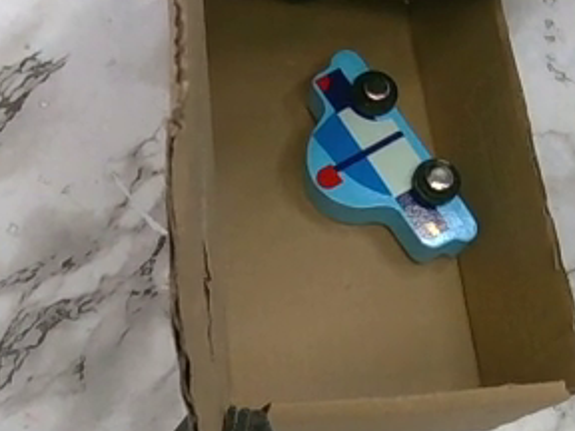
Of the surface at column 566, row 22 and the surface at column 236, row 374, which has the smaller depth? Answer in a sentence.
Between the surface at column 566, row 22 and the surface at column 236, row 374, the one more in the foreground is the surface at column 236, row 374.
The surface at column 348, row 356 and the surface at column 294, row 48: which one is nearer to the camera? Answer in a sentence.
Of the surface at column 348, row 356 and the surface at column 294, row 48, nearest the camera position is the surface at column 348, row 356.
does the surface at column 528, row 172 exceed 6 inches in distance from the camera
Yes.
